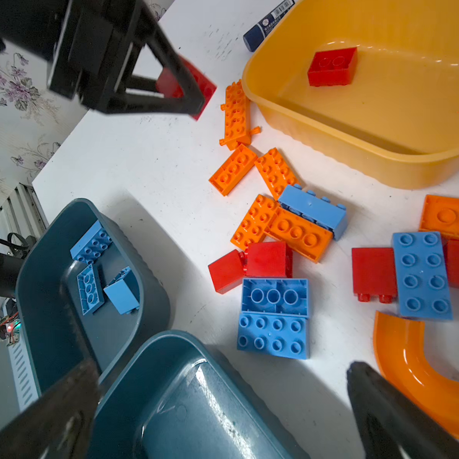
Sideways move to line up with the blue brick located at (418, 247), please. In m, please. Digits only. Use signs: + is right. +0.162
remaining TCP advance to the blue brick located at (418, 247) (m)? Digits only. 0.114
